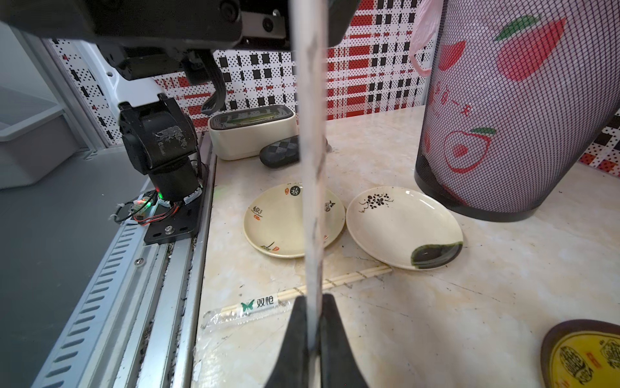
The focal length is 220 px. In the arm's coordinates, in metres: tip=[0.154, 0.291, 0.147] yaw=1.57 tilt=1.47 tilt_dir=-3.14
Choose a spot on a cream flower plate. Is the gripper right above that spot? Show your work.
Cream flower plate: at (401, 225)
Spot straight below the gripper: (313, 314)
Gap right in the image ≈ 0.129 m
Gap up in the image ≈ 0.195 m
Image right, in the arm's axes = (cos(yaw), sin(yaw)) = (cos(1.57), sin(1.57)) = (0.001, 1.000)
Image up, in the arm's axes = (-sin(yaw), cos(yaw)) = (-1.000, 0.001)
Move = gap right × image right + gap up × image up = 0.129 × (0.001, 1.000) + 0.195 × (-1.000, 0.001) = (-0.195, 0.129) m
Goal = tip + move = (0.154, 0.291) + (-0.195, 0.129) = (-0.041, 0.420) m
Length of the move = √((-0.195)² + 0.129²) = 0.234 m
Lined up (within 0.02 m)? 0.234 ≥ 0.02, so no
